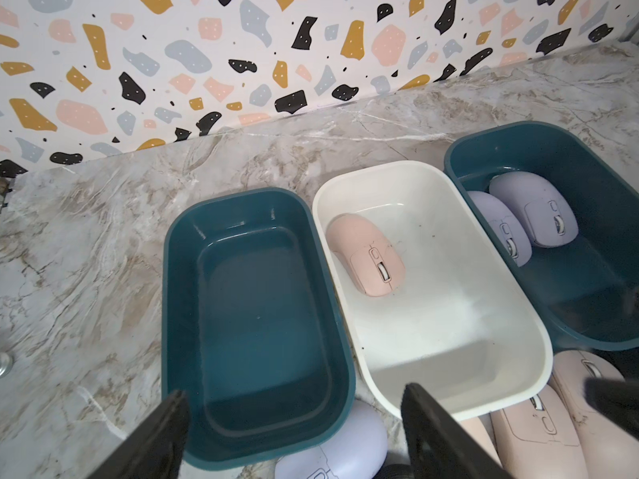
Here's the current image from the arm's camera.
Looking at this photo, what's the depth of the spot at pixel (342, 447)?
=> 229 millimeters
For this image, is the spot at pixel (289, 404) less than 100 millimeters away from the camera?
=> No
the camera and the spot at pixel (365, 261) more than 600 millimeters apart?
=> No
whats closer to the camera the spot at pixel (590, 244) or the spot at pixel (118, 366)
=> The spot at pixel (118, 366)
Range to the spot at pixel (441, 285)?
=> 333 millimeters
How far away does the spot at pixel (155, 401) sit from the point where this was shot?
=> 262 millimeters
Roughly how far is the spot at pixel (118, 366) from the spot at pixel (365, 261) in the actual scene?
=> 301 millimeters
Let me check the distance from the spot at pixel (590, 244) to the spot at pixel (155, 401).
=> 521 millimeters
